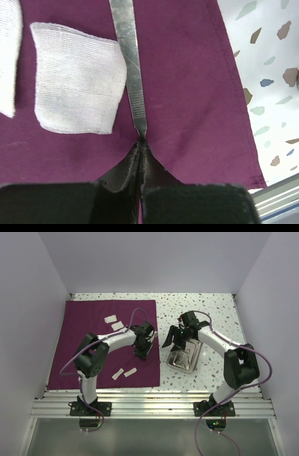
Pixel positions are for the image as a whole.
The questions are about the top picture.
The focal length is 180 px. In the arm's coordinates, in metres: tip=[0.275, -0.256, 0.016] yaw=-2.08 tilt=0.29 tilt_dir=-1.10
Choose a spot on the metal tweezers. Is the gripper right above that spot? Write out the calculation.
Metal tweezers: at (129, 65)
Where the gripper would land: (142, 143)
Gap right in the image: about -0.007 m
Gap up in the image: about 0.066 m
Image right, in the arm's axes = (cos(yaw), sin(yaw)) = (cos(-2.08), sin(-2.08)) = (-0.487, -0.873)
Image up, in the arm's axes = (-sin(yaw), cos(yaw)) = (0.873, -0.487)
Move = gap right * image right + gap up * image up = -0.007 * (-0.487, -0.873) + 0.066 * (0.873, -0.487) = (0.061, -0.026) m
Goal = tip + move = (0.275, -0.256) + (0.061, -0.026) = (0.336, -0.282) m
Length of the move = sqrt(0.061^2 + (-0.026)^2) = 0.066 m
Lined up (within 0.02 m)? 0.066 >= 0.02, so no
